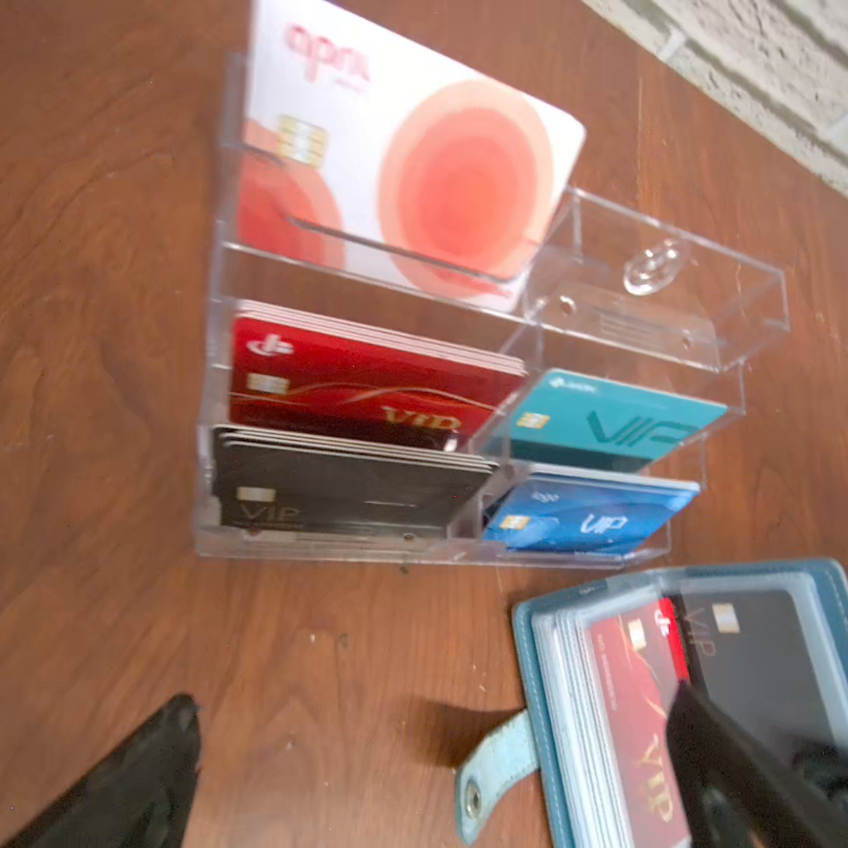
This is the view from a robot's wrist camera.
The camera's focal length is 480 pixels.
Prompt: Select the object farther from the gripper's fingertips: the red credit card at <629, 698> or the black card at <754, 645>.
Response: the black card

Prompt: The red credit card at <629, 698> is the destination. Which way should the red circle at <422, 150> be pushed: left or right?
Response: right

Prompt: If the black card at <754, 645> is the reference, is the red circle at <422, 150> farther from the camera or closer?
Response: closer

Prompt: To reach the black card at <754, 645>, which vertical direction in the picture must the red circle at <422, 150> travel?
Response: down

